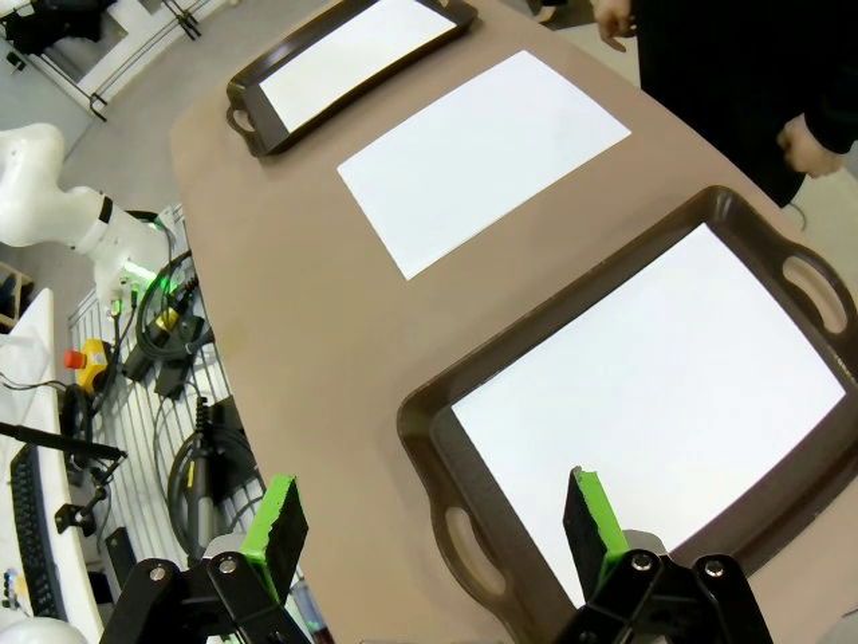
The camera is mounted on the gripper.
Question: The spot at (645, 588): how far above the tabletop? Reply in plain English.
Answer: Its height is 31.2 centimeters.

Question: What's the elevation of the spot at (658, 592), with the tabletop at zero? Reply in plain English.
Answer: Its height is 31.0 centimeters.

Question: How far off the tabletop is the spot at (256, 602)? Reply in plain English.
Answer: Its height is 33.7 centimeters.

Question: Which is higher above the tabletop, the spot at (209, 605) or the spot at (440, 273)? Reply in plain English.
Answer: The spot at (209, 605) is higher.

